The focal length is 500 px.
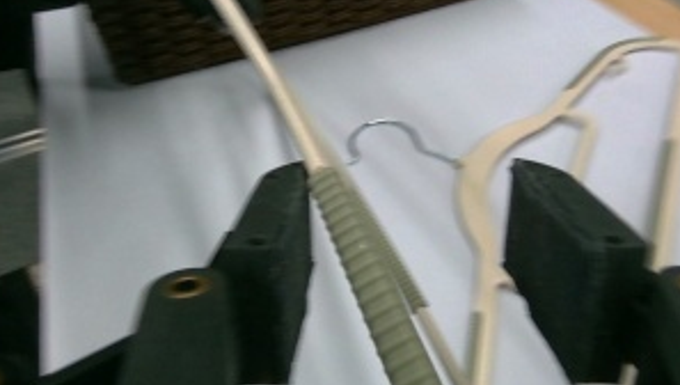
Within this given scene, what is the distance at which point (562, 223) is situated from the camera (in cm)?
7.7

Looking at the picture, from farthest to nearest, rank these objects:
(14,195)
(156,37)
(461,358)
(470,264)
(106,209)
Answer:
(14,195), (156,37), (106,209), (470,264), (461,358)

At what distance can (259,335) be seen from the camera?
3.03 inches

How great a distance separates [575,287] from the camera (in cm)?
7.4

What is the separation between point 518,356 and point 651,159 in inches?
6.90

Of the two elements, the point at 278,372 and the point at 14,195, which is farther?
the point at 14,195

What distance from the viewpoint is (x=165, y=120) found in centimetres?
38.8

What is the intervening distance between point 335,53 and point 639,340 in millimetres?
387

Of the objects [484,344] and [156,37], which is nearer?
[484,344]

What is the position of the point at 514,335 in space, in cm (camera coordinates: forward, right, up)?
(25.4, 9.0, -7.4)

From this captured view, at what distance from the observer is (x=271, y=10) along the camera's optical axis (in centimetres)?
40.3

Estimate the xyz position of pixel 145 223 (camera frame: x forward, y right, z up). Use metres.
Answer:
(0.322, -0.123, -0.019)

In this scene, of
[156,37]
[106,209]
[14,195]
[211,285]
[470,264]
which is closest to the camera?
[211,285]

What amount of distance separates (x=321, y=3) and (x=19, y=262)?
116.7 cm

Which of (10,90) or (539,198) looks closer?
(539,198)

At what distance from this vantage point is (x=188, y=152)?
362 mm

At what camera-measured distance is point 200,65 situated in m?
0.42

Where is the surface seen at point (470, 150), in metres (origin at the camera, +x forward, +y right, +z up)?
(0.341, 0.091, 0.030)

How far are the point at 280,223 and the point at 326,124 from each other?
0.29m

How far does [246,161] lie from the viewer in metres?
0.35

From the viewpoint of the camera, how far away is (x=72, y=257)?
310 millimetres

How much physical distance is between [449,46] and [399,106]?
0.09 m

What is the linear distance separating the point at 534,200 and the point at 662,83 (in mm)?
367
